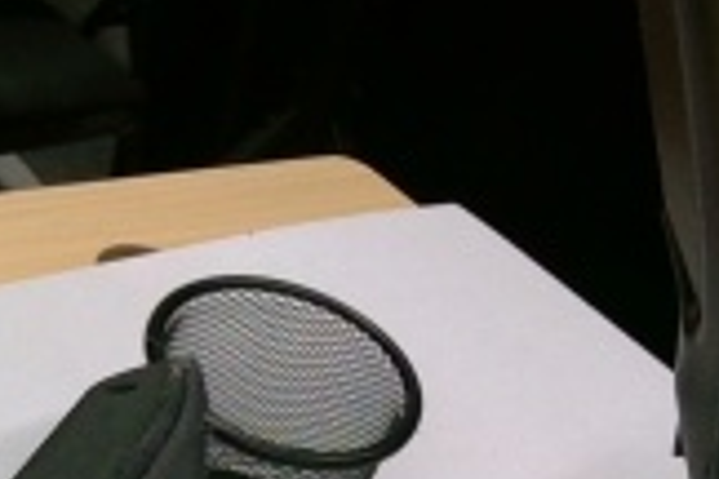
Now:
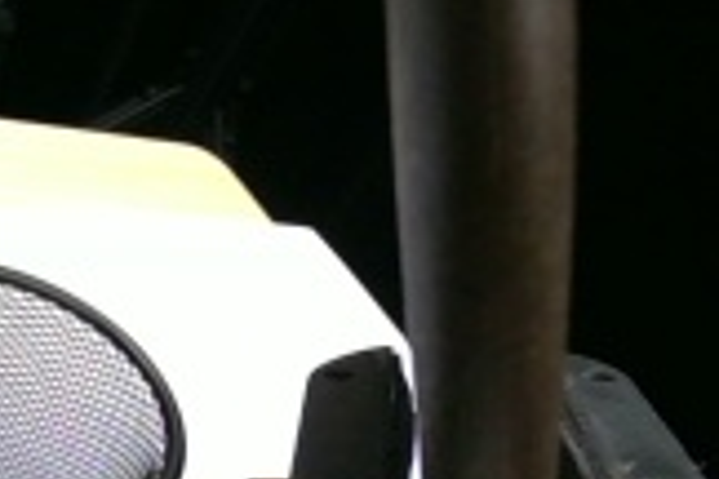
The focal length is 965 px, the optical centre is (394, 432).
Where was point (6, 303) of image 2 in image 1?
[260, 303]
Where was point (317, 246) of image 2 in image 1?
[468, 218]
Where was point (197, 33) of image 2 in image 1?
[300, 54]
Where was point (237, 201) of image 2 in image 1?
[384, 194]
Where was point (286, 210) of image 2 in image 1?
[428, 193]
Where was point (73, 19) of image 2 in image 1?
[188, 72]
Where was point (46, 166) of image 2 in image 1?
[224, 202]
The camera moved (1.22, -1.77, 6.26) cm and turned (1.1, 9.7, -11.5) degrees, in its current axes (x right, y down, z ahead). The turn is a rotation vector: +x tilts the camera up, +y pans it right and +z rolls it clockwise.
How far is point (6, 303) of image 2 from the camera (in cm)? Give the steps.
Same point in image 1: (260, 303)
Lens distortion: small
With the camera's turn undone = (260, 303) rotated by (-1.1, -9.7, 11.5) degrees = (118, 276)
Parallax in x = 118 - 6 = 112 px
Pixels from centre = 118 - 394 = -276 px
Depth = (focal length · move right - pixels from centre · move ahead) / parallax = (965 · 1.22 - (-276) · 6.26) / 112 = (1177.3 - (-1727.76)) / 112 = 2905.06 / 112 = 25.9 cm
